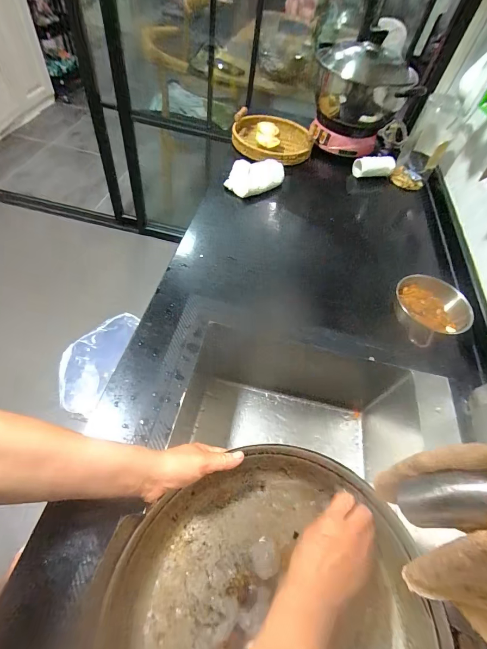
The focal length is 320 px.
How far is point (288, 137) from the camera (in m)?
0.852
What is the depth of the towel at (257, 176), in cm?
78.4
